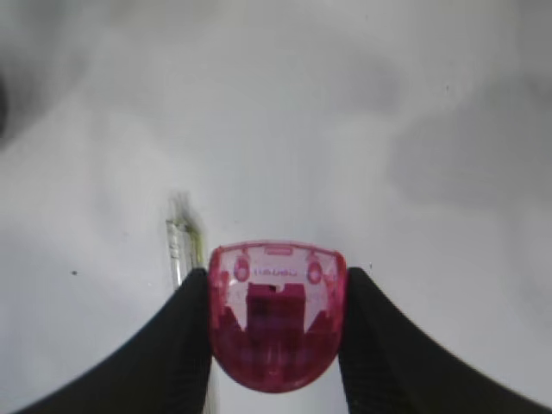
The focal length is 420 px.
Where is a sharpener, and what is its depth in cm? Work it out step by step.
Location: (276, 313)
Edges: (277, 241), (277, 392)
Apparent size = 392 - 241 = 151 px
Physical size ≈ 4.0 cm
Depth = focal length × physical size / apparent size = 420 × 4.0 / 151 = 11.1 cm
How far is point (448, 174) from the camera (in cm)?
21.0
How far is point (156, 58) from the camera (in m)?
0.217
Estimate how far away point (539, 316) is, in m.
0.213
